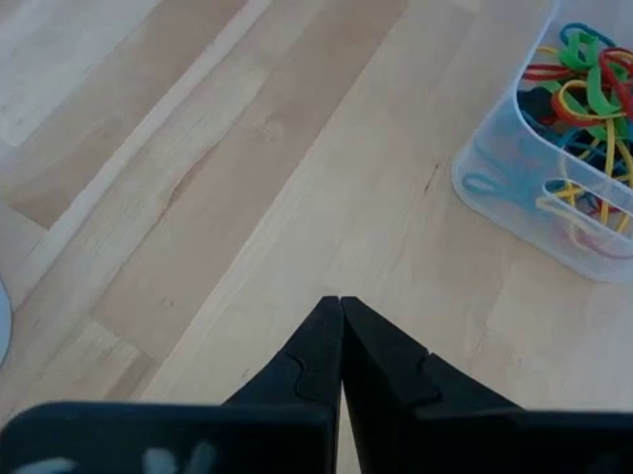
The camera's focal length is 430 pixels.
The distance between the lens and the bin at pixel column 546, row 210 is 239 millimeters.
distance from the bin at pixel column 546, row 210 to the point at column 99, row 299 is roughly 243 millimeters
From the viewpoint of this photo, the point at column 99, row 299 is 216 millimeters away.
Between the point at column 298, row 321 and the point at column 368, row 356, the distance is 158 millimeters.
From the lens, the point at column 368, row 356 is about 76 millimeters away.
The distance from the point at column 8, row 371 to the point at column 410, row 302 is 212 millimeters.
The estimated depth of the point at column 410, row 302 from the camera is 245 millimeters.
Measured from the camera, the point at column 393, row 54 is 300 millimeters away.
